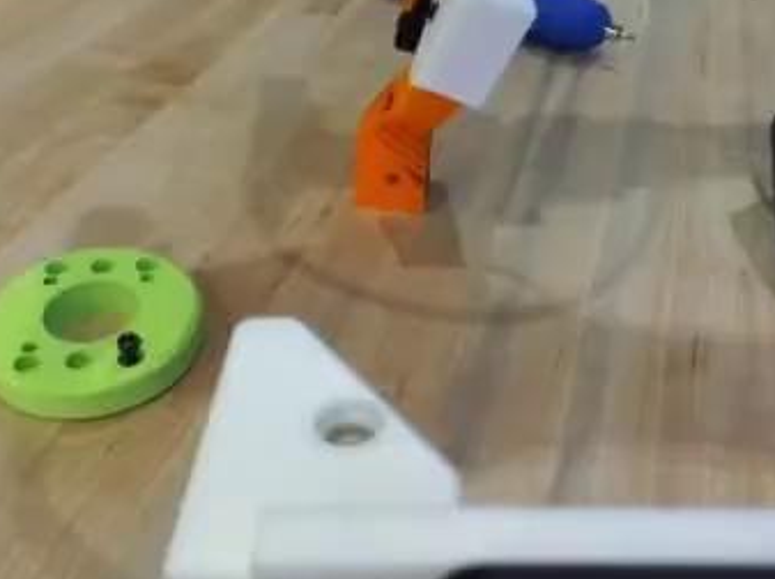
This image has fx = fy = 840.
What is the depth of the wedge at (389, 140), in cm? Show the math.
True size: about 4.0 cm
Opposite edges: (357, 130), (429, 154)
Size in the image = sqrt((429 - 357)^2 + (154 - 130)^2) = 76 px
Distance = focal length * true size / size in the image = 840 * 4.0 / 76 = 44.2 cm
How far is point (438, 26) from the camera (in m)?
0.365
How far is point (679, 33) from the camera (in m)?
0.694
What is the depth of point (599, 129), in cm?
55.7
